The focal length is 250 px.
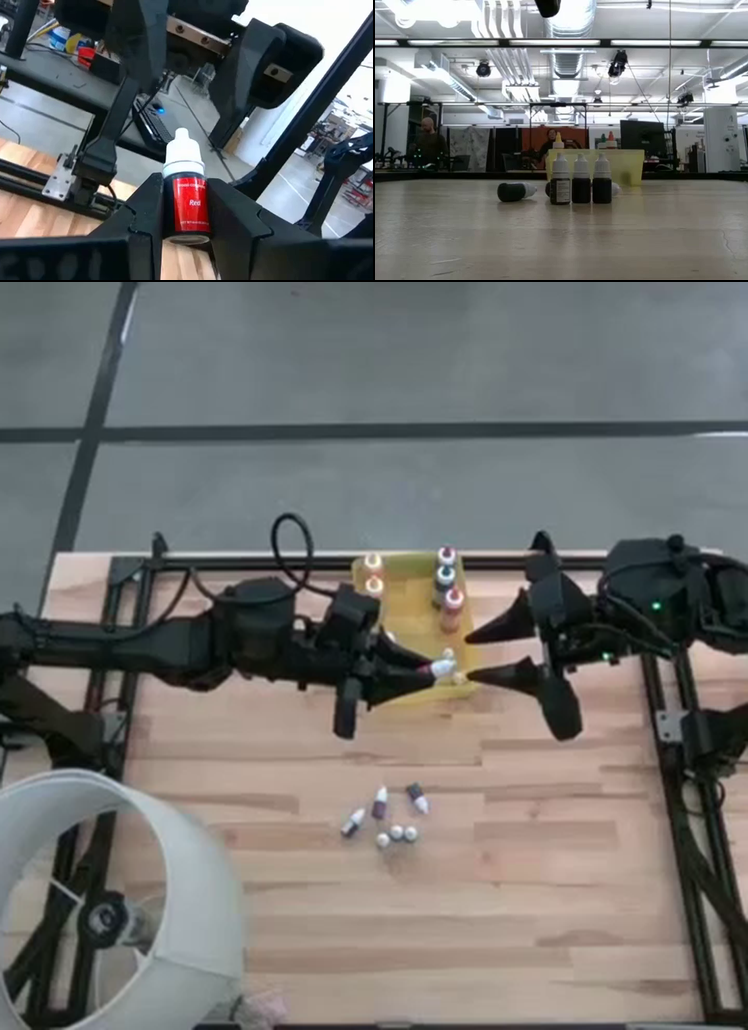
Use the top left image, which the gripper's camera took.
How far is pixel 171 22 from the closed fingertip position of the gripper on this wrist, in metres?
0.12

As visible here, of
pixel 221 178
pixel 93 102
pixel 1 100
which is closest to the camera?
pixel 93 102

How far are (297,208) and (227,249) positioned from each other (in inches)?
153.51

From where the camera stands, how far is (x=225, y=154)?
4.27 metres

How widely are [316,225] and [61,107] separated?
112.37 inches

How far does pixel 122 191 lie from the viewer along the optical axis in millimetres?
694

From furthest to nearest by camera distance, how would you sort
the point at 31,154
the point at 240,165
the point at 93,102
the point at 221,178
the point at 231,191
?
1. the point at 240,165
2. the point at 221,178
3. the point at 93,102
4. the point at 31,154
5. the point at 231,191

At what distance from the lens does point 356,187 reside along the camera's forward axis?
4.47 meters

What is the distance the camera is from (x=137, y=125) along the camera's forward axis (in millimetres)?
1016

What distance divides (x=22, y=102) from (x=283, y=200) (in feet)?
11.32

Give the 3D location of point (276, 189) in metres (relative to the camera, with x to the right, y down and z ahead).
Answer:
(1.312, 0.723, 3.793)

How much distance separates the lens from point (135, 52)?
0.14 m

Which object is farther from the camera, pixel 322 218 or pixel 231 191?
pixel 322 218

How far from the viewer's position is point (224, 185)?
95mm

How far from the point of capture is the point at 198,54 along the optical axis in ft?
0.64

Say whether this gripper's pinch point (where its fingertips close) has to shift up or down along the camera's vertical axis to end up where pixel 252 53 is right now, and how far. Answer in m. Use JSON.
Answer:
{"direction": "up", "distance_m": 0.073}

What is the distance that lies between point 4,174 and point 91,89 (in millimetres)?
435

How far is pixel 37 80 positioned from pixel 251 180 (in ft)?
2.27

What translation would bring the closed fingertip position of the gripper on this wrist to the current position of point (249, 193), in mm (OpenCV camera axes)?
(146, 106, 499)

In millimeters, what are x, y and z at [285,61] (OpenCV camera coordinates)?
(75, -60, 200)

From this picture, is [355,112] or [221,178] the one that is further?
[355,112]

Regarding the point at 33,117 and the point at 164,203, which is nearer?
the point at 164,203

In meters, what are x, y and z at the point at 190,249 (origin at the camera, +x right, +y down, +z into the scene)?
(0.010, 0.284, 0.648)

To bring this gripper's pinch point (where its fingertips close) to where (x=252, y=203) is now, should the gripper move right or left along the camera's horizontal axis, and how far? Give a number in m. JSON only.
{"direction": "right", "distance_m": 0.020}

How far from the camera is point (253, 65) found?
0.15 m

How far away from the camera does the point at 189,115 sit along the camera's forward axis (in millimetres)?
5041

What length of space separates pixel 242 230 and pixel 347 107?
5013 millimetres
